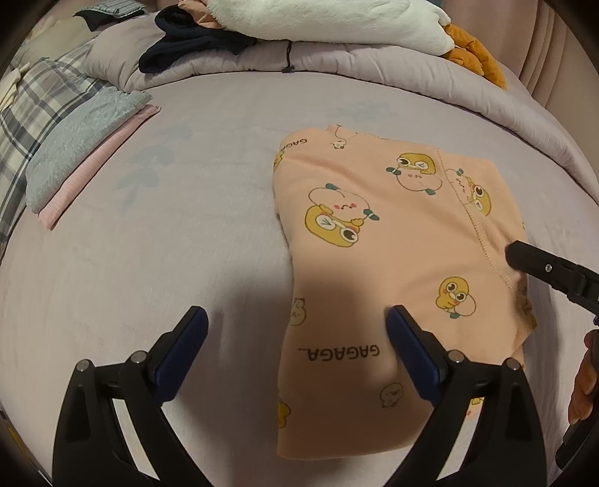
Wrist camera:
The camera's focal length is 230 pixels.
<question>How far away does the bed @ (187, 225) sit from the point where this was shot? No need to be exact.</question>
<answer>17 centimeters</answer>
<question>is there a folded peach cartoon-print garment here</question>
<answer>Yep</answer>
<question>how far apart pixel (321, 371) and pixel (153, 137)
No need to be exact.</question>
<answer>33 centimeters</answer>
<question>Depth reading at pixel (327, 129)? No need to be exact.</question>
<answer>18 centimeters</answer>
